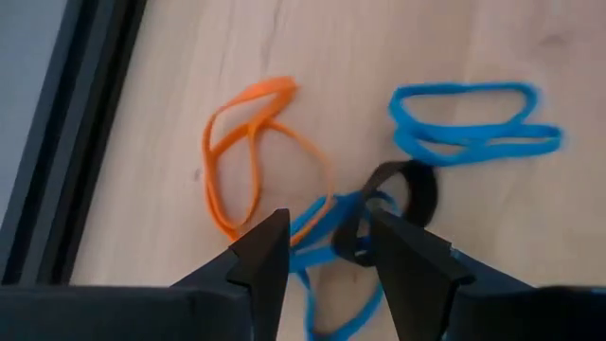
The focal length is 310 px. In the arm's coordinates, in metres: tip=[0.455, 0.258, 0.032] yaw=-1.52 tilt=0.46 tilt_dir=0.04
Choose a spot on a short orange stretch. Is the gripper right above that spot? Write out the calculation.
Short orange stretch: pixel (280, 86)
Going straight down, the gripper lands at: (329, 223)
Offset right in the picture ≈ -0.020 m
Offset up in the picture ≈ 0.059 m
Picture right, in the arm's axes = (cos(yaw), sin(yaw)) = (cos(-1.52), sin(-1.52)) = (0.051, -0.999)
Picture up, in the arm's axes = (-sin(yaw), cos(yaw)) = (0.999, 0.051)
Move = offset right · picture right + offset up · picture up = -0.020 · (0.051, -0.999) + 0.059 · (0.999, 0.051) = (0.058, 0.023) m
New position = tip + move = (0.455, 0.258) + (0.058, 0.023) = (0.513, 0.281) m
Distance to move = √(0.058² + 0.023²) = 0.062 m
Lined up (within 0.02 m)? 0.062 ≥ 0.02, so no
